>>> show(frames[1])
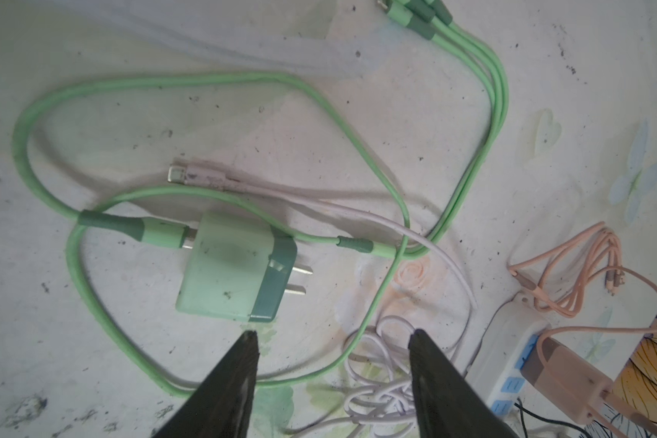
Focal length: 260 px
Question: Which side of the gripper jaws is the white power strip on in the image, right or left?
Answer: right

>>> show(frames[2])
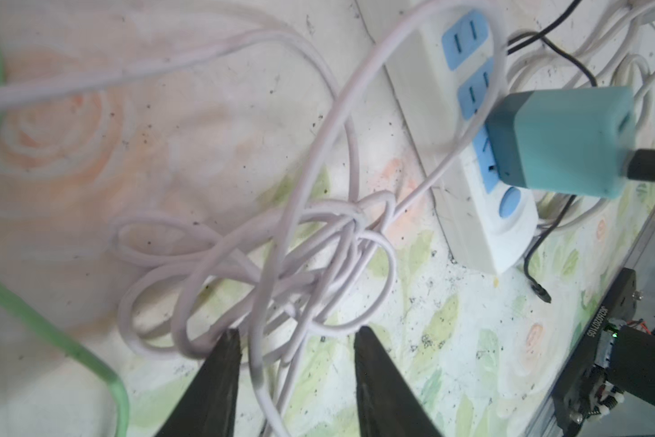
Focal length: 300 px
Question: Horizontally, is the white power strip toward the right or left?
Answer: right

